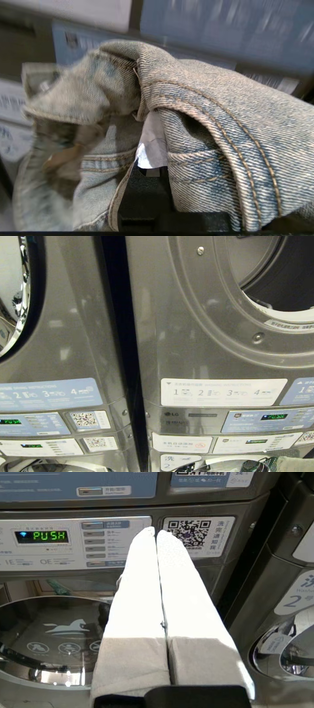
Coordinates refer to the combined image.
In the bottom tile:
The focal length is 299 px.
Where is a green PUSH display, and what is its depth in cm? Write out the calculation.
Position in the image: (50, 535)
Edge pixels: (15, 537), (68, 536)
Size in the image = sqrt((68 - 15)^2 + (537 - 536)^2) = 53 px
True size ≈ 7.1 cm
Depth = focal length * true size / size in the image = 299 * 7.1 / 53 = 40.1 cm
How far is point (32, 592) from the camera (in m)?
0.534
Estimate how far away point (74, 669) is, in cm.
80.1
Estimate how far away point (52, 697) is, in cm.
99.5
